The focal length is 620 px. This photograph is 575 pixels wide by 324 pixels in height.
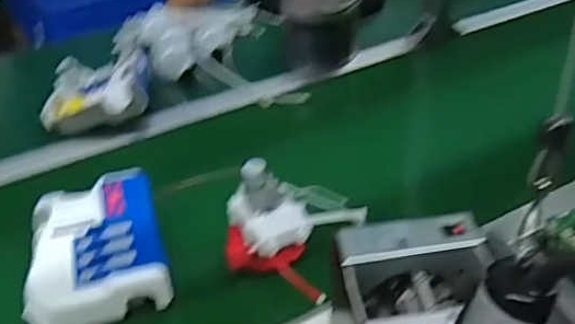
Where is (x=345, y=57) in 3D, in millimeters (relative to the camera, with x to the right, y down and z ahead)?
(97, -174, 1043)

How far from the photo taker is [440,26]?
1.11 meters

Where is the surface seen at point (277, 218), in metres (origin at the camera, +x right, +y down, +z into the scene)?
(-0.011, 0.061, 0.674)

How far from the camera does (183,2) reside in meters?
1.48

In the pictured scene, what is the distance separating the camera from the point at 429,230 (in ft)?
1.75

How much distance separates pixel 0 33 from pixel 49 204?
1.96 meters

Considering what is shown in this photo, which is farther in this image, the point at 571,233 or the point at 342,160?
the point at 342,160

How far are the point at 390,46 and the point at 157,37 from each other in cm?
40.3

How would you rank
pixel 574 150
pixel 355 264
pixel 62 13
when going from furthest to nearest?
pixel 62 13 → pixel 574 150 → pixel 355 264

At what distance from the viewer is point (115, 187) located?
2.397ft

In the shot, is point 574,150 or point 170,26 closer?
point 170,26

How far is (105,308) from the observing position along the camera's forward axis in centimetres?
62.8

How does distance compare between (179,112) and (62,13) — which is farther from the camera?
(62,13)

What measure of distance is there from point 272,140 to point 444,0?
385 mm

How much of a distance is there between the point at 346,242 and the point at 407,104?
2.186 ft

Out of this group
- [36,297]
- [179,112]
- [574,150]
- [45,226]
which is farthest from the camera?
[574,150]

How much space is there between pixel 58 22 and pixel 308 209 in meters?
1.71

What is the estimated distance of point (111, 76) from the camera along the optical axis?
987mm

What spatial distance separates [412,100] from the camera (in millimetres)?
1147

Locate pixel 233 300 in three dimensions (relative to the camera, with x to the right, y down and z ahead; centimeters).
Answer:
(-7.5, 19.5, 87.7)

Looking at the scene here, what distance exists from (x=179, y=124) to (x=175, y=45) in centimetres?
16.8

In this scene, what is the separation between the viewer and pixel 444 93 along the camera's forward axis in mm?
1152

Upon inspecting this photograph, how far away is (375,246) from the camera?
52.5 cm
